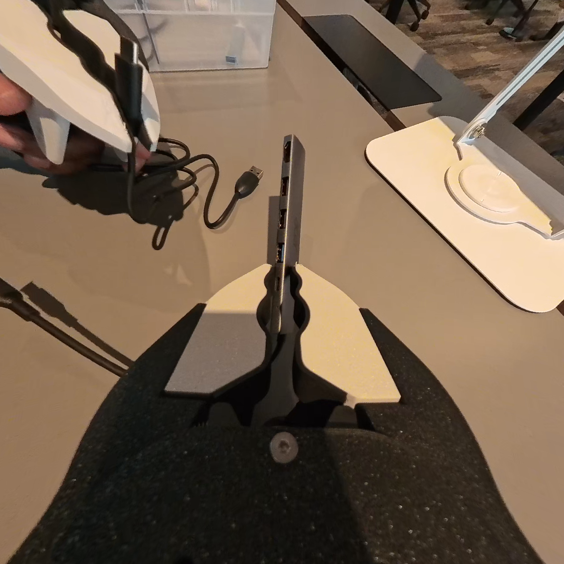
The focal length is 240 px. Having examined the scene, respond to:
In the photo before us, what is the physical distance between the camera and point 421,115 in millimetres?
301

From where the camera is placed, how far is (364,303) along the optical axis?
0.183m

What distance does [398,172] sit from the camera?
245mm

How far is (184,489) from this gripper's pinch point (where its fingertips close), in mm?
113

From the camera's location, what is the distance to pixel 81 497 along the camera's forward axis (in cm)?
4.5

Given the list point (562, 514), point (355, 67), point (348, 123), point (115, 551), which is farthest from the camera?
point (355, 67)

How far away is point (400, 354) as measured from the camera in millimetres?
77

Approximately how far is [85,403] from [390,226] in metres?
0.258

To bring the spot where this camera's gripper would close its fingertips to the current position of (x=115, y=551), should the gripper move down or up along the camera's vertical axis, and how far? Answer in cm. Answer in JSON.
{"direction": "down", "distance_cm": 5.0}

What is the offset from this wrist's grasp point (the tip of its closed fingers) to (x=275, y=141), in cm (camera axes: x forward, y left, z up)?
(10.7, 0.8, 14.1)

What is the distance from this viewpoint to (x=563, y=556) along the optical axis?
0.130 m

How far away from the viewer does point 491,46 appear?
7.822 feet

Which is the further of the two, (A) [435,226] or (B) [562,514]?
(A) [435,226]

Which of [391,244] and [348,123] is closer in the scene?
[391,244]

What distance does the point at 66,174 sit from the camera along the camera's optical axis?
0.669 feet

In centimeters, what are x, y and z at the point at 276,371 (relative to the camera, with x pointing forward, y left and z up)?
(15.5, 0.4, -5.9)

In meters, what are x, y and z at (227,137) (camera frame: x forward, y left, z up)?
(0.246, 0.057, 0.150)

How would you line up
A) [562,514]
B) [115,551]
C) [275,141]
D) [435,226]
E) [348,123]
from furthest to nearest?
[348,123] → [275,141] → [435,226] → [562,514] → [115,551]

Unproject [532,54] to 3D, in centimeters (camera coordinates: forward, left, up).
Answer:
(240.0, -254.0, 230.7)

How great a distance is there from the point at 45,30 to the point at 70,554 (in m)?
0.187

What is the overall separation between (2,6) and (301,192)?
157mm

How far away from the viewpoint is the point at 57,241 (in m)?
0.177

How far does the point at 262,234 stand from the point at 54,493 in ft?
0.637

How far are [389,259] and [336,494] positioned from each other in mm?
188

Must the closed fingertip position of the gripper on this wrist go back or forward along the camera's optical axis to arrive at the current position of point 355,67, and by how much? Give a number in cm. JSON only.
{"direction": "forward", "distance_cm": 19.0}

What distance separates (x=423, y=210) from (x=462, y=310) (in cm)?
9.9

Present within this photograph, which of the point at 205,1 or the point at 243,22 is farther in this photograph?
the point at 243,22
